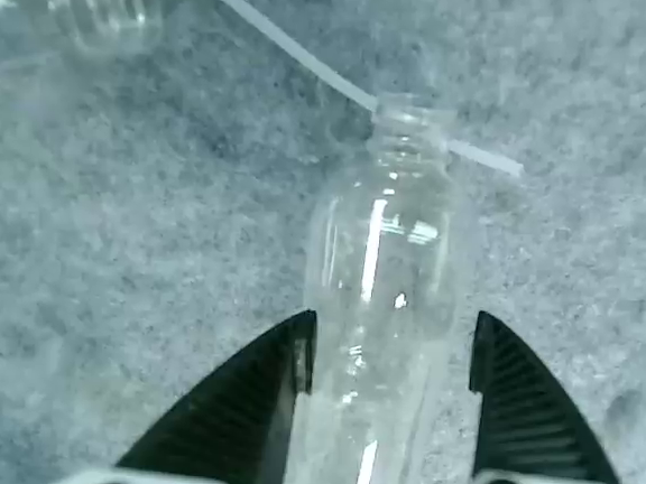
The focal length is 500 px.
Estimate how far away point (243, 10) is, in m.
0.125
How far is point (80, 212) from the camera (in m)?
0.151
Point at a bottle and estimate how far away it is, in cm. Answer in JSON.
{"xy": [379, 267], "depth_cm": 14.1}
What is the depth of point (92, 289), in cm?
16.3
